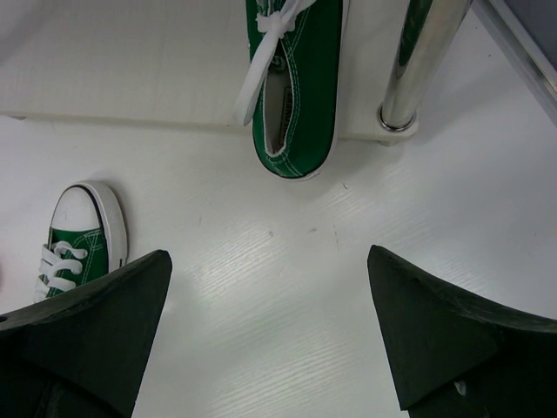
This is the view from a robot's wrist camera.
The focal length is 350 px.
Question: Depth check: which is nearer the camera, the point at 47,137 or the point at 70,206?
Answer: the point at 70,206

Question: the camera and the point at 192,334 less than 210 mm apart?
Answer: nope

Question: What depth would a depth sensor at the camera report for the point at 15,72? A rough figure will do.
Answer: 362 mm

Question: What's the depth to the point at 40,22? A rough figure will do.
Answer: 359 mm

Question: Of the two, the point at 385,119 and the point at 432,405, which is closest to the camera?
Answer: the point at 432,405

